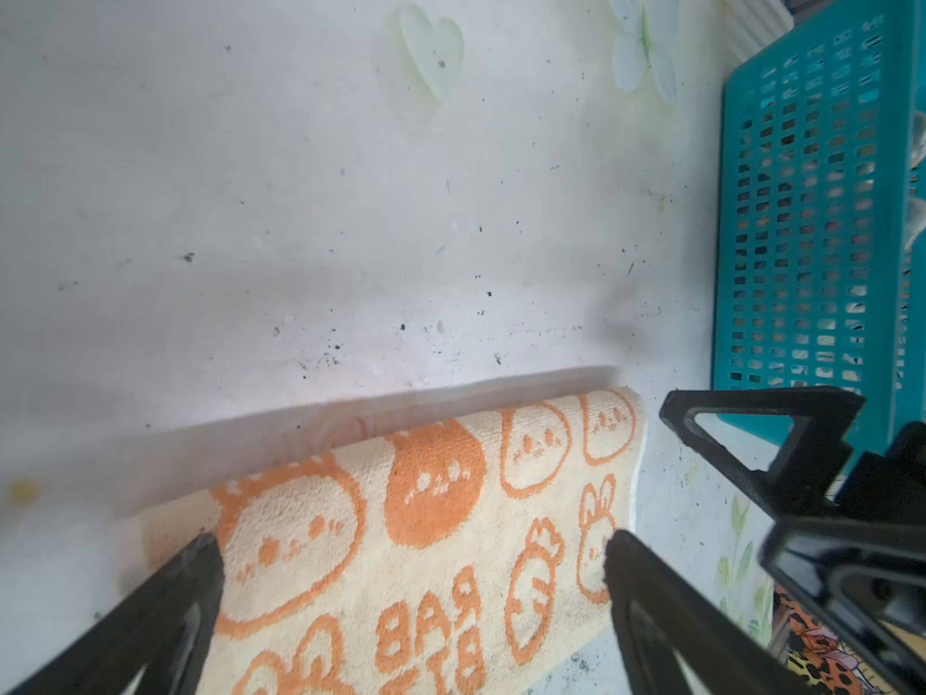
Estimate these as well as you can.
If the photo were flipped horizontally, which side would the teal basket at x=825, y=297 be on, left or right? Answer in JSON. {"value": "left"}
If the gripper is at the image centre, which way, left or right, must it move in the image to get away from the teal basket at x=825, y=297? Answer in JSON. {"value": "left"}
